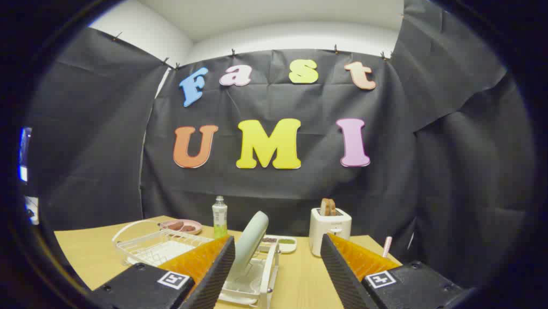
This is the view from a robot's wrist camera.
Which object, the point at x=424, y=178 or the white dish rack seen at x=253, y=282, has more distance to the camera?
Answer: the point at x=424, y=178
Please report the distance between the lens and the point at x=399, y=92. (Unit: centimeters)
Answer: 85.8 centimeters
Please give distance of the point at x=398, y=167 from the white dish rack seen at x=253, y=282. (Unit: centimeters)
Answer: 93.7 centimeters
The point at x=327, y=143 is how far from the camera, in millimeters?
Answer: 902 millimeters
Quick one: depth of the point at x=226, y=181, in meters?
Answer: 0.928 meters
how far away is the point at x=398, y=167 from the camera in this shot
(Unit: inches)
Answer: 31.1 inches
